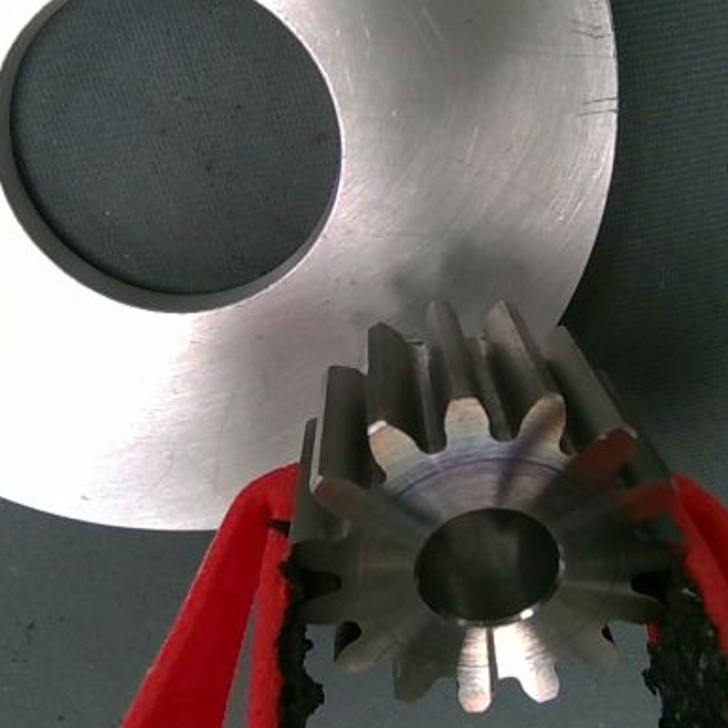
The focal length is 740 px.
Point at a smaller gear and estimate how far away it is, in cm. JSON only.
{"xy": [485, 555], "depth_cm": 8.0}
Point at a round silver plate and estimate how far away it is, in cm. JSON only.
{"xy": [444, 131], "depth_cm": 11.3}
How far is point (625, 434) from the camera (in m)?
0.073
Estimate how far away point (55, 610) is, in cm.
14.5
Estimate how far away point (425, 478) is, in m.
0.074
